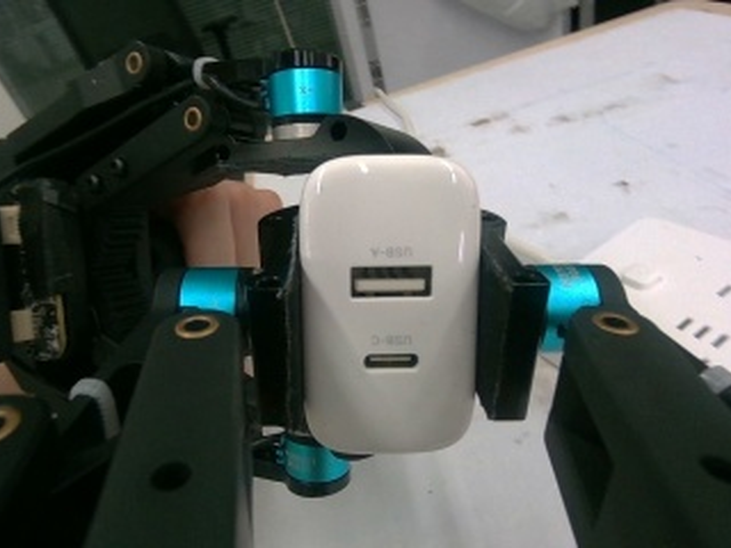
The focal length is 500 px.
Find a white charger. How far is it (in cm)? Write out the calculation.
Location: (389, 206)
Endpoints: (389, 156), (389, 450)
Size in pixels = 450 − 156 = 294 px
Real size ≈ 5.2 cm
Depth = focal length × real size / size in pixels = 500 × 5.2 / 294 = 8.8 cm
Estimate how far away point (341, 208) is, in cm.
8.5
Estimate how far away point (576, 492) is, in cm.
7.2
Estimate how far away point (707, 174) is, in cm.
30.6
